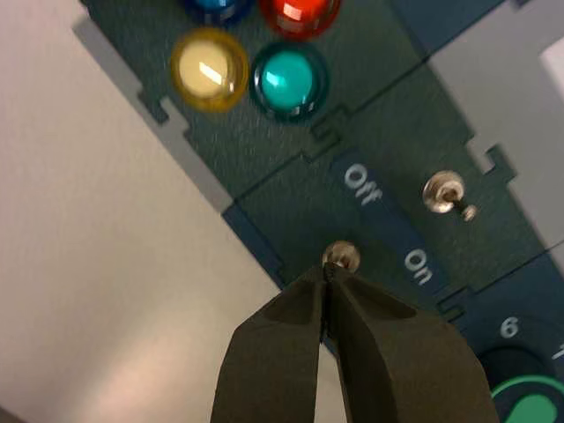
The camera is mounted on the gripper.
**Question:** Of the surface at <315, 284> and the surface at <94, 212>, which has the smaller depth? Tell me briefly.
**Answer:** The surface at <315, 284> is the nearer one.

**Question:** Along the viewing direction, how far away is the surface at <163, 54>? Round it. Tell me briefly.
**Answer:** 0.16 m, roughly.

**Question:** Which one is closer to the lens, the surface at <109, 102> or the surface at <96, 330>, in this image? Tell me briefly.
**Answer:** Going with the surface at <109, 102>.

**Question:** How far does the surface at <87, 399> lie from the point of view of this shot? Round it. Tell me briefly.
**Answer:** Depth: 0.32 m.

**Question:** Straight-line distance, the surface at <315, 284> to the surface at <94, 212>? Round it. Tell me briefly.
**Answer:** That's roughly 0.22 m.

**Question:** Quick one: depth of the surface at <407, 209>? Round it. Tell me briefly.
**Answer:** 0.16 m, roughly.

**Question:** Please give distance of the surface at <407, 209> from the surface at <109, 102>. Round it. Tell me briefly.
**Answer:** Somewhere around 0.21 m.

